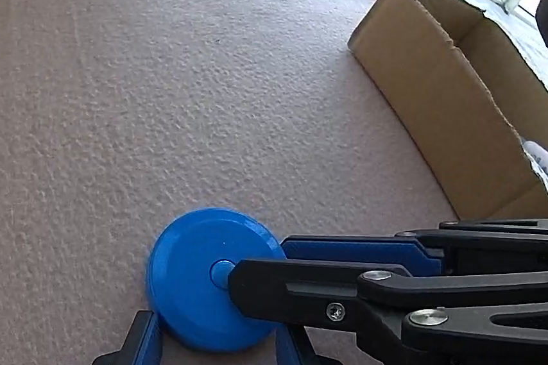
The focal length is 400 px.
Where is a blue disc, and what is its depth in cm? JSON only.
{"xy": [200, 248], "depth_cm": 12.6}
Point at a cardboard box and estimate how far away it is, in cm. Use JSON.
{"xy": [449, 72], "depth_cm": 18.3}
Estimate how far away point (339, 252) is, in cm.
13.1
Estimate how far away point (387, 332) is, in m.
0.07
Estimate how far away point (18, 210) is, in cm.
12.9
